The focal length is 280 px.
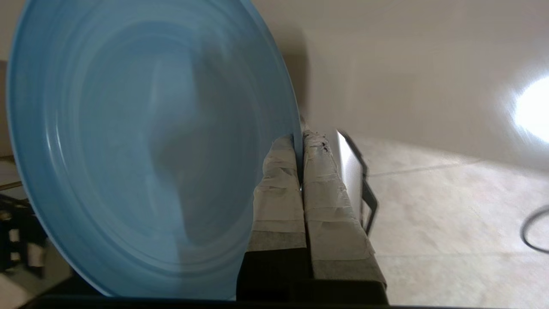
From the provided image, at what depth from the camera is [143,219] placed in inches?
7.53

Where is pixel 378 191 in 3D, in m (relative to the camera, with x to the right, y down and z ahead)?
(0.389, 0.137, 1.053)

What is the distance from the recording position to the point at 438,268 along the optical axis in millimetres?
1036

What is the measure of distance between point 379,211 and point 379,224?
0.169 ft

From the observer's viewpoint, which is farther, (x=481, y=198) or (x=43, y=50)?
(x=481, y=198)

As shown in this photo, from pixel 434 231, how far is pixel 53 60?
3.818 feet

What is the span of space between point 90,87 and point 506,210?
1.184 m

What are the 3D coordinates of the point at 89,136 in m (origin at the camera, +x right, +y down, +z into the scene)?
(-0.129, -0.013, 0.189)

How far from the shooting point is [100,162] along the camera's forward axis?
7.56 inches

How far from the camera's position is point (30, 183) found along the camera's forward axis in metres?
0.176

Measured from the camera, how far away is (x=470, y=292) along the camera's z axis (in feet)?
3.324

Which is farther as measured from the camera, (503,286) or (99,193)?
(503,286)

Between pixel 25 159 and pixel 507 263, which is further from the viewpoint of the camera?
pixel 507 263

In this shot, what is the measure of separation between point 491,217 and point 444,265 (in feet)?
0.796

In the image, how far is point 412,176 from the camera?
3.288 ft

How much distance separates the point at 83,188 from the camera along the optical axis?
19.1 cm

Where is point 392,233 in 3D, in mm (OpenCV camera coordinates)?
(452, 303, 1073)

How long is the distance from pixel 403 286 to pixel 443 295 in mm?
141

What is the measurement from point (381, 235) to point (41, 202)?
111.0cm

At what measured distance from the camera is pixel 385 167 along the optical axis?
103.0 cm

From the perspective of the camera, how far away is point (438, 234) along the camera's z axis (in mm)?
1013
